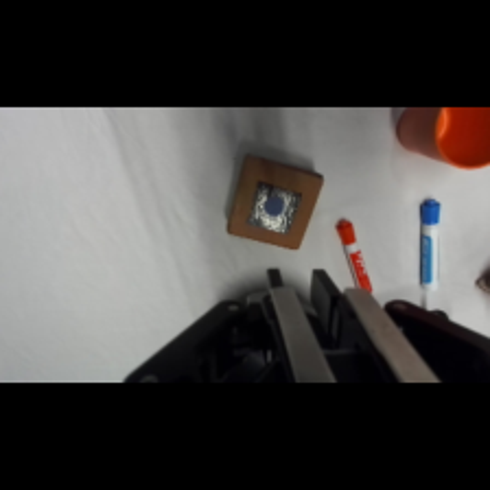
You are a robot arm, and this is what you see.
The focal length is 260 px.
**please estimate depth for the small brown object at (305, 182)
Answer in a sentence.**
It's roughly 28.5 centimetres from the lens.

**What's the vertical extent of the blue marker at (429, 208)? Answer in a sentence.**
Its top is 1.6 centimetres up.

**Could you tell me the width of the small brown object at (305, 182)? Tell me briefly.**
Roughly 8.6 centimetres.

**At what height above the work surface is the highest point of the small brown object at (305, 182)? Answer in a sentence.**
Its top is 3.8 centimetres up.

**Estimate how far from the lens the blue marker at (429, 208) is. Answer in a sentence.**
I'd say 32.3 centimetres.

